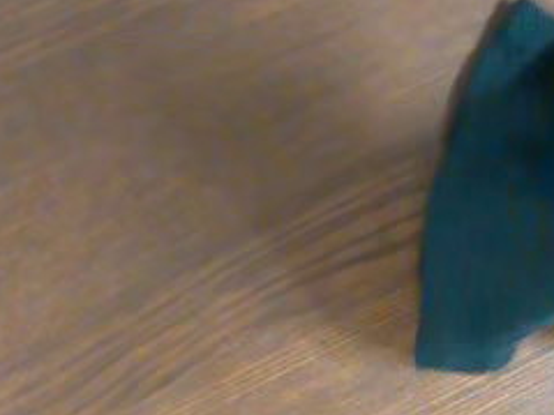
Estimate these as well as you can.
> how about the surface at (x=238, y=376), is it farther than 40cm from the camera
nope
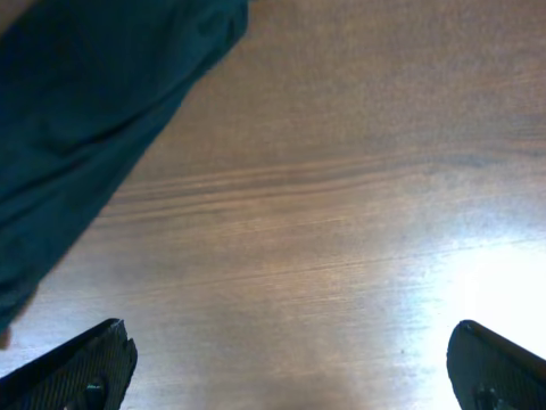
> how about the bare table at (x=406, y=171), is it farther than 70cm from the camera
nope
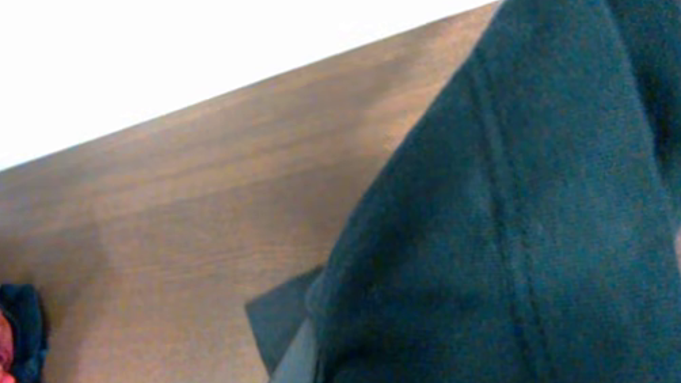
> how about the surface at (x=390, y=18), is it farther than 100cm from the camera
nope
